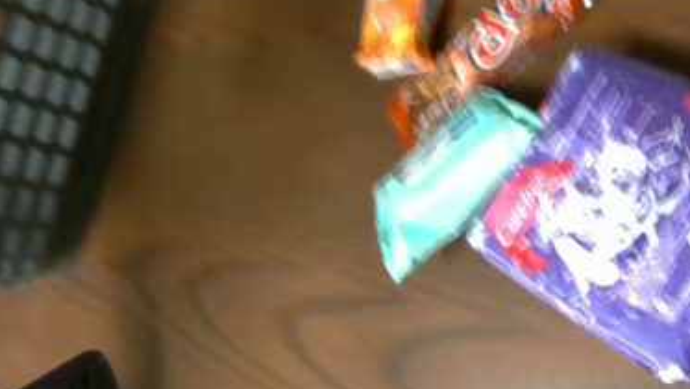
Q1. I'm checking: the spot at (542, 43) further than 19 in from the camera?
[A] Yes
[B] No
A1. [B]

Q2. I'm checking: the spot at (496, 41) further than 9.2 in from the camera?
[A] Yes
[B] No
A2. [A]

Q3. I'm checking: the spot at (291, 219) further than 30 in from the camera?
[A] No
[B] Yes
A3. [A]

